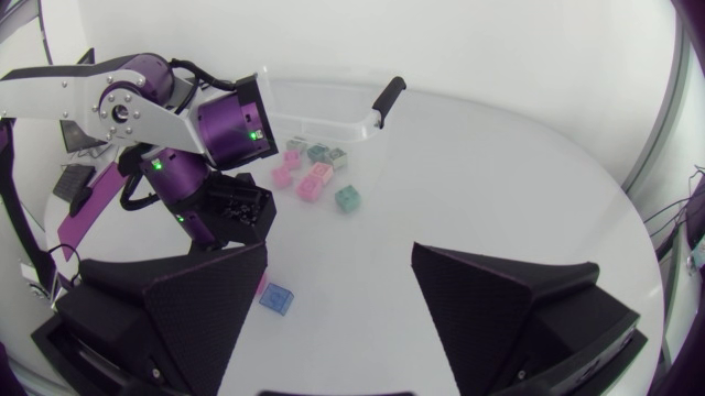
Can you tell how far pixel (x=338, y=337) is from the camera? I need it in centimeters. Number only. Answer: 25.9
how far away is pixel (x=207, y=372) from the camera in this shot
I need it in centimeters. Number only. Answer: 5.2
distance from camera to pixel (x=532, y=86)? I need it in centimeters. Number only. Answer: 51.4
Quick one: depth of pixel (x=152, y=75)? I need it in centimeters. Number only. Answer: 14.1
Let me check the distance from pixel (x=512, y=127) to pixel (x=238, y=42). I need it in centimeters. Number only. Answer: 95.6
